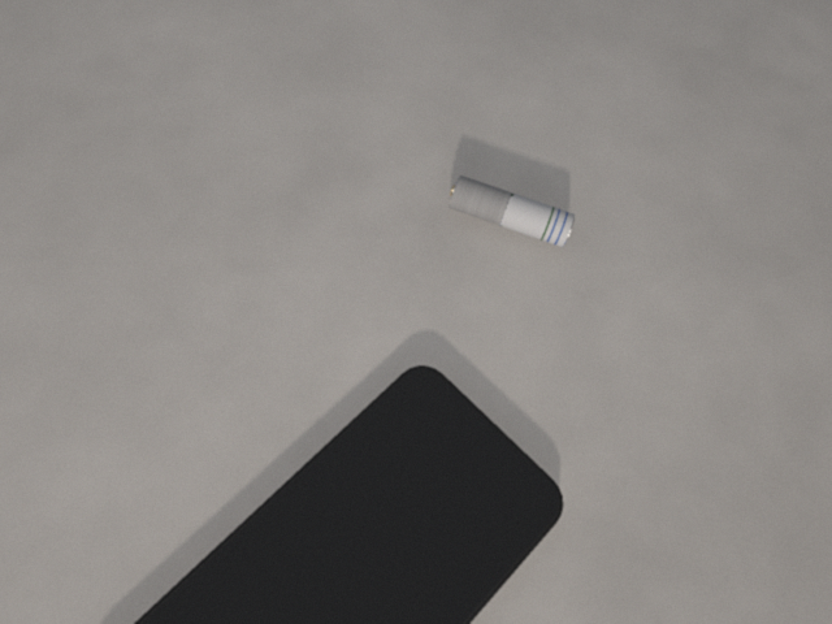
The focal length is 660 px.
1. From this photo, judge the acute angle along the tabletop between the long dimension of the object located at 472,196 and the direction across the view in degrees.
Approx. 20°.
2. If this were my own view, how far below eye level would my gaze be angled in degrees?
Approx. 66°.
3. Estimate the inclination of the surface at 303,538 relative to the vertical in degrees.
Approx. 90°.
